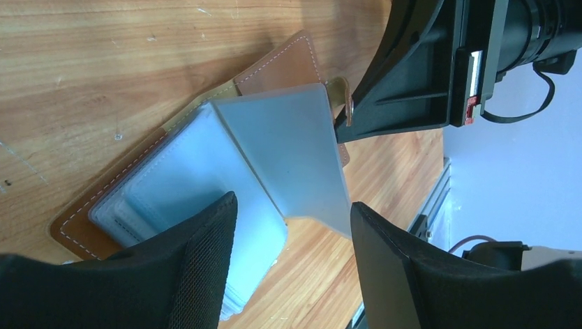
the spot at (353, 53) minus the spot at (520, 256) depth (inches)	-2.6
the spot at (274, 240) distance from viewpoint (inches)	7.0
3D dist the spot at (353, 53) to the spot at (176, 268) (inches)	9.8
